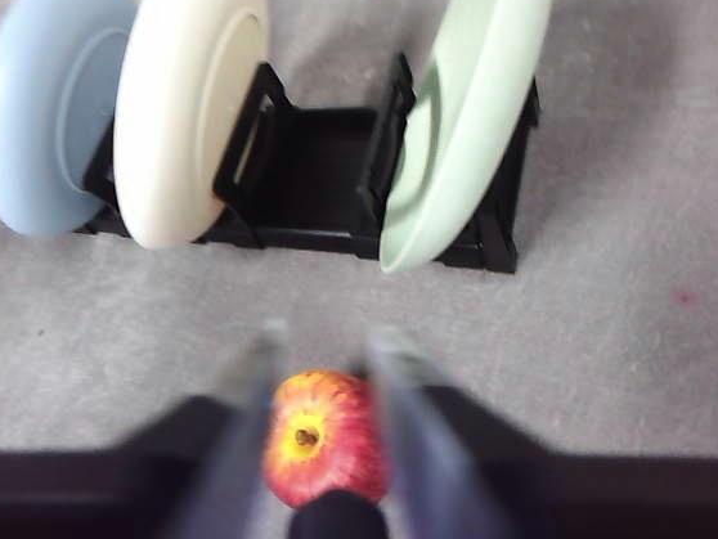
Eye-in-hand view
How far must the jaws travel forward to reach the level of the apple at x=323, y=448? About 4.0 in, forward only.
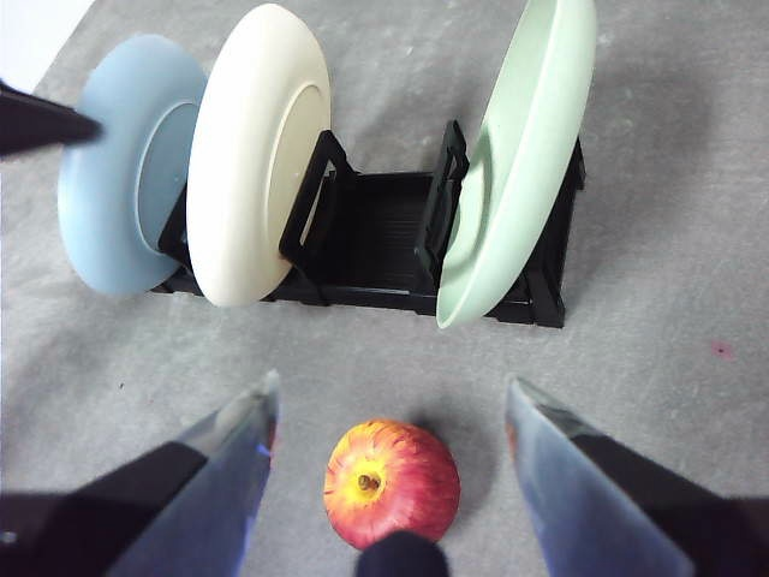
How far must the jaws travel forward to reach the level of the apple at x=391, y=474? About 4.2 in, forward only.
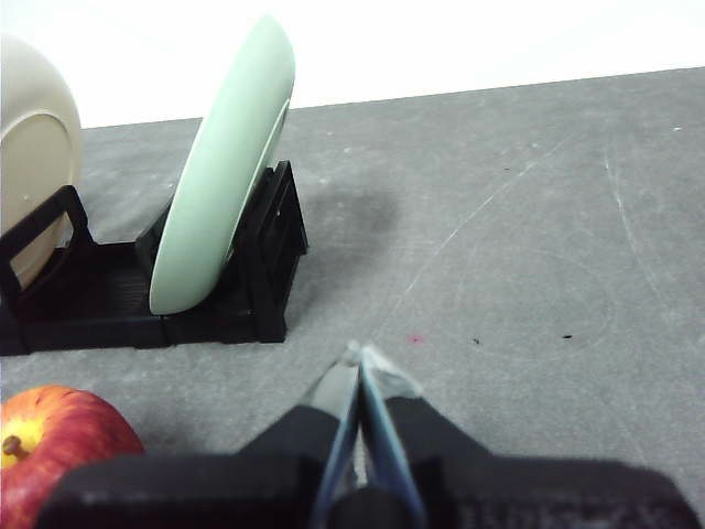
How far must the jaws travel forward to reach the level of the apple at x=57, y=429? About 1.7 in, forward only.
